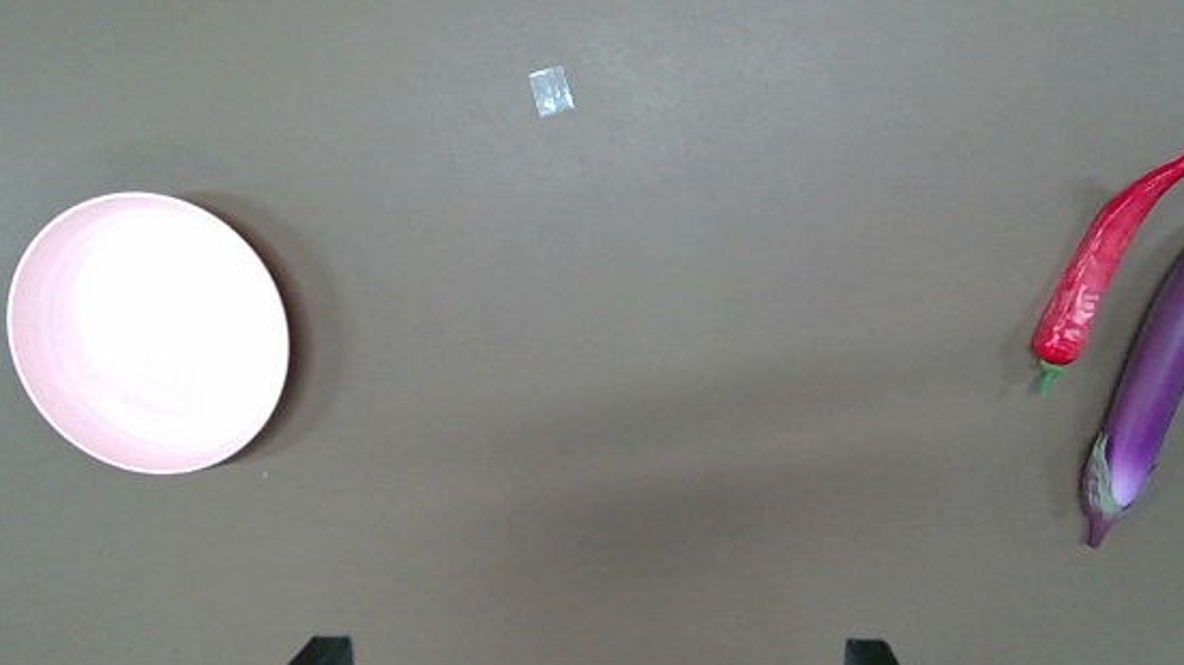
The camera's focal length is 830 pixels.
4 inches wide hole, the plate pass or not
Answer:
No
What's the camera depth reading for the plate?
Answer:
Around 23.1 inches
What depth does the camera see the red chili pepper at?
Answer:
Around 21.5 inches
